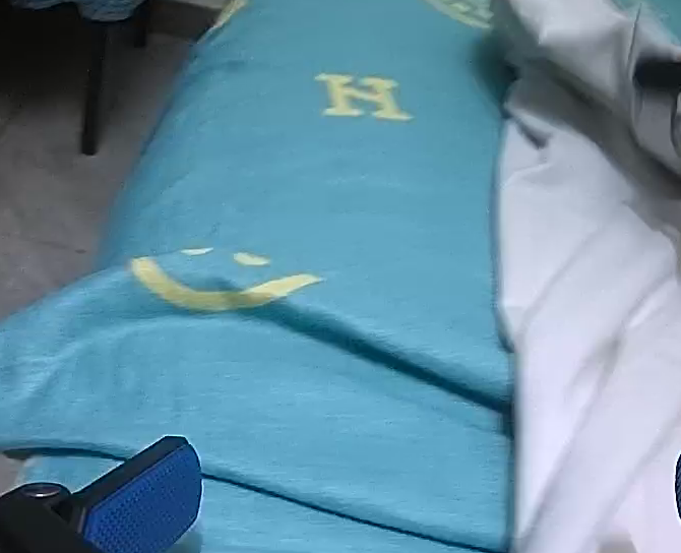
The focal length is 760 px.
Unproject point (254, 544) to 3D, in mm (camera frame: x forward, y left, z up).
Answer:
(185, 23, -68)

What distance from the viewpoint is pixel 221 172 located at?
0.318 m

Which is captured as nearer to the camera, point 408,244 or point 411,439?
point 411,439

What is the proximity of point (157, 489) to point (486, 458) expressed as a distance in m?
0.115

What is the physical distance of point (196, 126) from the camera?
0.360m

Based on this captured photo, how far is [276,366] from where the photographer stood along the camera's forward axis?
0.749ft

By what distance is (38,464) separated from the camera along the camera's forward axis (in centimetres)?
22.1

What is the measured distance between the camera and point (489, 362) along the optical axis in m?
0.235

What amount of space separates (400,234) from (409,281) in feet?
0.098

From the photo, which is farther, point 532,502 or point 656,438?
point 656,438

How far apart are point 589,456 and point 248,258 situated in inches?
5.01

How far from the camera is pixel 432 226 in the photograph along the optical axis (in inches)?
11.86

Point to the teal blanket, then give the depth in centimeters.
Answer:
[270, 166], 32.0 centimeters

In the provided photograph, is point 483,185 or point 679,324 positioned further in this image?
point 483,185

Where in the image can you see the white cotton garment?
[616,287]

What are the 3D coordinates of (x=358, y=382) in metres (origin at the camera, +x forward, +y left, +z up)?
(0.228, -0.005, -0.032)

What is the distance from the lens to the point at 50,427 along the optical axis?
0.221 metres

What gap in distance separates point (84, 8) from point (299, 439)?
76.3cm

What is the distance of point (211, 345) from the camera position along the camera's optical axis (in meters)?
0.234
